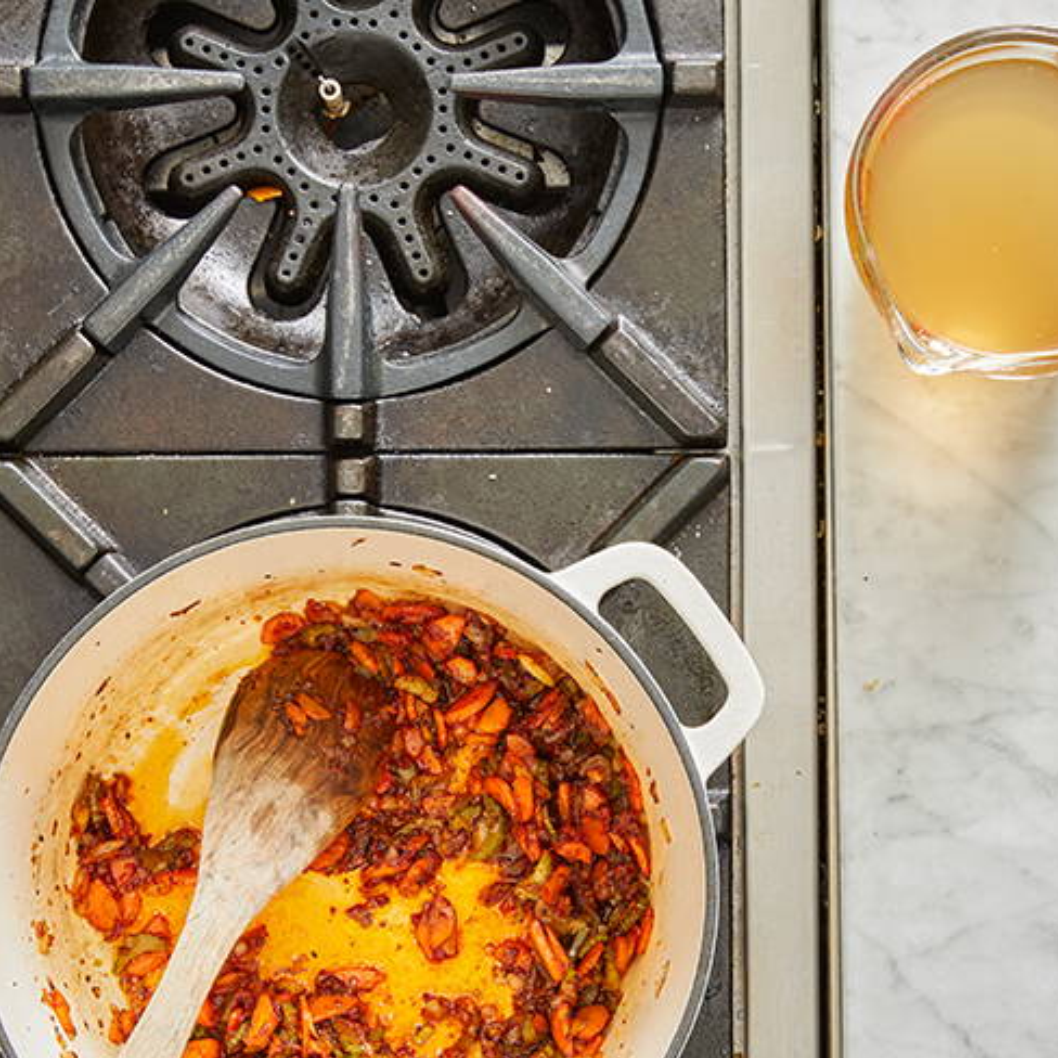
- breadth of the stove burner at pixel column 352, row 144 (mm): 151
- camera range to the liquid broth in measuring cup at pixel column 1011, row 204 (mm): 1017
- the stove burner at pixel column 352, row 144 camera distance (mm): 1084
